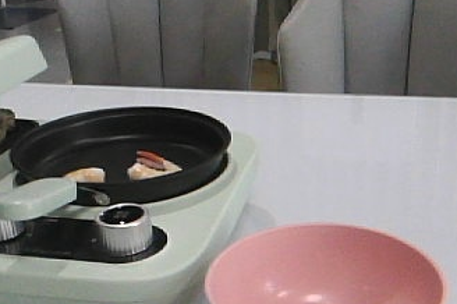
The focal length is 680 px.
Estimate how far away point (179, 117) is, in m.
0.587
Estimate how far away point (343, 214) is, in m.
0.586
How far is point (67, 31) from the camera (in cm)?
167.0
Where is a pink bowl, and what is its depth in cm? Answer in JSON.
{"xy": [282, 278], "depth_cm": 40.7}
